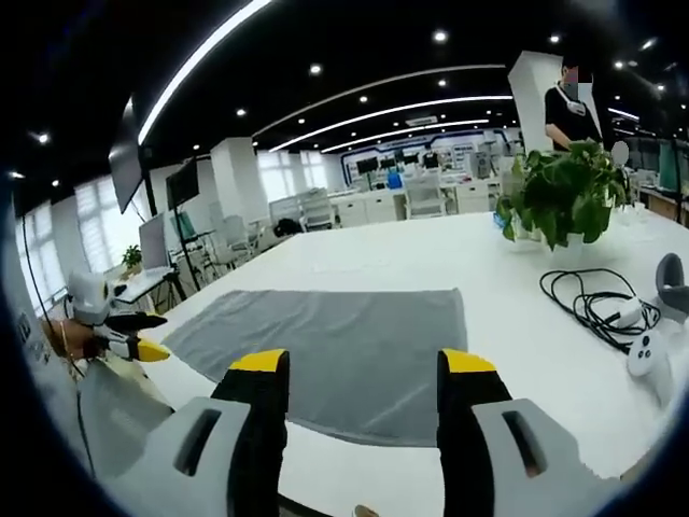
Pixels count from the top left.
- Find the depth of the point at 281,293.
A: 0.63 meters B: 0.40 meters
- A: 0.63 meters
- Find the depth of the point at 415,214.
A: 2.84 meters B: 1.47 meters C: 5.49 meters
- A: 2.84 meters
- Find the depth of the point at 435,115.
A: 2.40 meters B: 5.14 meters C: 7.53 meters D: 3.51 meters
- B: 5.14 meters
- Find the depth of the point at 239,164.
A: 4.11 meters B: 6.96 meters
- A: 4.11 meters
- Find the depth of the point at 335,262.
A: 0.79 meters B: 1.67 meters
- A: 0.79 meters
